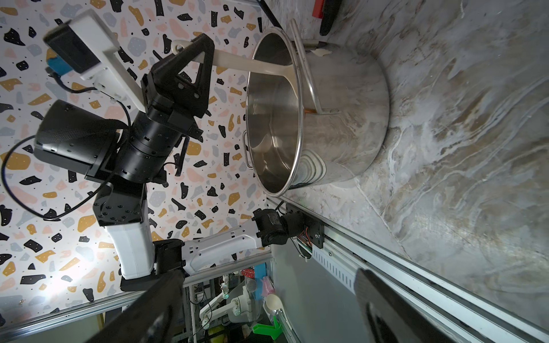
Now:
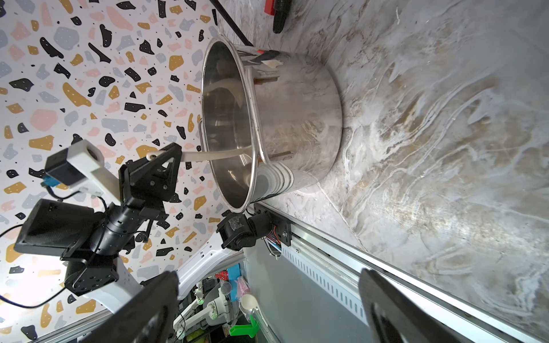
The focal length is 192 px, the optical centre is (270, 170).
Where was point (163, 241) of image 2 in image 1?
[199, 231]
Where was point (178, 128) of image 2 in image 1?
[220, 127]
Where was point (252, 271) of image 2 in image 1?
[278, 271]
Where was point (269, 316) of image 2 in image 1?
[293, 319]
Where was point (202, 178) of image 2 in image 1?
[237, 175]
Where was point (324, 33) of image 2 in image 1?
[375, 32]
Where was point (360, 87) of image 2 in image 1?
[413, 85]
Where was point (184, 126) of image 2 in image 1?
[225, 126]
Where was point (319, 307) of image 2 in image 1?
[350, 315]
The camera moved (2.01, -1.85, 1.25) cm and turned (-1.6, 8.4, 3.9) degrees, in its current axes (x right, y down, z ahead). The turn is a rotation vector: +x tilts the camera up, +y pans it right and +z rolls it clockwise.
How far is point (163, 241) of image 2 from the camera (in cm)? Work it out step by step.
Same point in image 1: (199, 231)
Lens distortion: small
Corrected for the turn = (199, 231) rotated by (1.6, -8.4, -3.9) degrees = (170, 235)
Parallax in x = 170 - 163 = 7 px, too small to triangulate
Estimated depth: about 73.7 cm
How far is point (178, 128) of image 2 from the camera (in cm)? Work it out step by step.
Same point in image 1: (220, 127)
Lens distortion: small
Corrected for the turn = (220, 127) rotated by (1.6, -8.4, -3.9) degrees = (185, 124)
Parallax in x = 185 - 178 = 7 px, too small to triangulate
Estimated depth: about 72.5 cm
